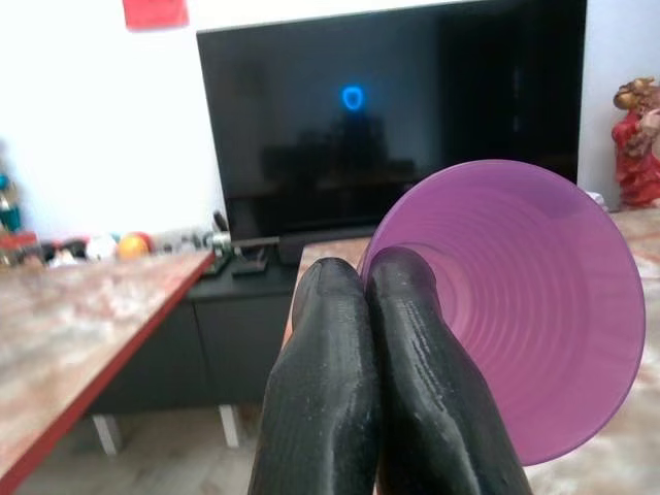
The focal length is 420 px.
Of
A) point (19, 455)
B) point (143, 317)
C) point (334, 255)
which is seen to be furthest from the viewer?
point (334, 255)

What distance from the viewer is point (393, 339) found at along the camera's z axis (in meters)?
0.068

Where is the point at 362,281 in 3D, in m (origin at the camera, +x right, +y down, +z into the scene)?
(0.007, 0.008, 0.096)

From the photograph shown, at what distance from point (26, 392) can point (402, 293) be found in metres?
0.499

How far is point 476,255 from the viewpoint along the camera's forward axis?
15.5 cm

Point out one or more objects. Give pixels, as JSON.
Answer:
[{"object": "dark TV", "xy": [391, 113]}]

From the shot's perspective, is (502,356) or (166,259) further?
(166,259)

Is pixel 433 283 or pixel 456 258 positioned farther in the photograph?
pixel 456 258

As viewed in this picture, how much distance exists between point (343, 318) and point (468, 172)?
6.1cm

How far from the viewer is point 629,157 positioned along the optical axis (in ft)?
3.807

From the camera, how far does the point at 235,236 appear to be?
51.41 inches

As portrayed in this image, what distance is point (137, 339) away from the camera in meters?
0.541

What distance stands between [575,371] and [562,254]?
3.4cm

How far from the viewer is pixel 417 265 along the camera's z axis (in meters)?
0.093

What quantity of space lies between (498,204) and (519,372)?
55 millimetres

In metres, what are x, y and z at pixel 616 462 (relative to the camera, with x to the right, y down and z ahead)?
(0.175, 0.133, 0.256)

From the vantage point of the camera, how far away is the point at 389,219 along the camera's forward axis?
110mm

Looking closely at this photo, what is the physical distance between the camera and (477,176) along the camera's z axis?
114 millimetres
